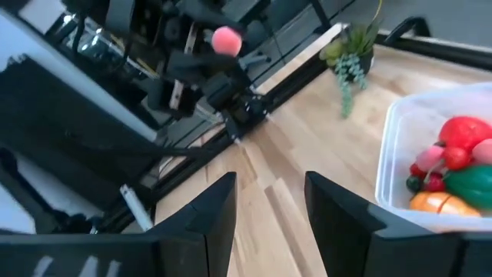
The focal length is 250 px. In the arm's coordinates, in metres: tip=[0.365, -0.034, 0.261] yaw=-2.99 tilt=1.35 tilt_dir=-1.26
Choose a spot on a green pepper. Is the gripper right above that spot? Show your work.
Green pepper: at (469, 181)
Going straight down, the gripper lands: below the picture
Offset right in the picture: about 0.116 m
Offset up in the picture: about 0.110 m
Picture right, in the arm's axes = (cos(yaw), sin(yaw)) = (cos(-2.99), sin(-2.99)) = (-0.989, -0.151)
Picture up, in the arm's axes = (-sin(yaw), cos(yaw)) = (0.151, -0.989)
Move = offset right * picture right + offset up * picture up = 0.116 * (-0.989, -0.151) + 0.110 * (0.151, -0.989) = (-0.098, -0.126) m
New position = tip + move = (0.365, -0.034) + (-0.098, -0.126) = (0.267, -0.160) m
Length of the move = sqrt((-0.098)^2 + (-0.126)^2) = 0.160 m
Lined up (within 0.02 m)? 0.160 >= 0.02, so no
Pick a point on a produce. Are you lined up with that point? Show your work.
Produce: at (431, 202)
Going straight down, the gripper lands: below the picture
Offset right in the picture: about 0.075 m
Offset up in the picture: about 0.108 m
Picture right, in the arm's axes = (cos(yaw), sin(yaw)) = (cos(-2.99), sin(-2.99)) = (-0.989, -0.151)
Picture up, in the arm's axes = (-sin(yaw), cos(yaw)) = (0.151, -0.989)
Move = offset right * picture right + offset up * picture up = 0.075 * (-0.989, -0.151) + 0.108 * (0.151, -0.989) = (-0.058, -0.118) m
New position = tip + move = (0.365, -0.034) + (-0.058, -0.118) = (0.307, -0.152) m
Length of the move = sqrt((-0.058)^2 + (-0.118)^2) = 0.131 m
Lined up (within 0.02 m)? 0.131 >= 0.02, so no
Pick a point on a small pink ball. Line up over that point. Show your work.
Small pink ball: at (226, 38)
Going straight down, the gripper lands: below the picture
Offset right in the picture: about -0.032 m
Offset up in the picture: about 0.228 m
Picture right, in the arm's axes = (cos(yaw), sin(yaw)) = (cos(-2.99), sin(-2.99)) = (-0.989, -0.151)
Picture up, in the arm's axes = (-sin(yaw), cos(yaw)) = (0.151, -0.989)
Move = offset right * picture right + offset up * picture up = -0.032 * (-0.989, -0.151) + 0.228 * (0.151, -0.989) = (0.066, -0.221) m
New position = tip + move = (0.365, -0.034) + (0.066, -0.221) = (0.431, -0.255) m
Length of the move = sqrt(0.066^2 + (-0.221)^2) = 0.231 m
Lined up to begin with (within 0.02 m)? 0.231 >= 0.02, so no
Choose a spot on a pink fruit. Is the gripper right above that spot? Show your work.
Pink fruit: at (429, 158)
Going straight down, the gripper lands: below the picture
Offset right in the picture: about 0.100 m
Offset up in the picture: about 0.155 m
Picture right, in the arm's axes = (cos(yaw), sin(yaw)) = (cos(-2.99), sin(-2.99)) = (-0.989, -0.151)
Picture up, in the arm's axes = (-sin(yaw), cos(yaw)) = (0.151, -0.989)
Move = offset right * picture right + offset up * picture up = 0.100 * (-0.989, -0.151) + 0.155 * (0.151, -0.989) = (-0.075, -0.168) m
New position = tip + move = (0.365, -0.034) + (-0.075, -0.168) = (0.290, -0.202) m
Length of the move = sqrt((-0.075)^2 + (-0.168)^2) = 0.184 m
Lined up (within 0.02 m)? 0.184 >= 0.02, so no
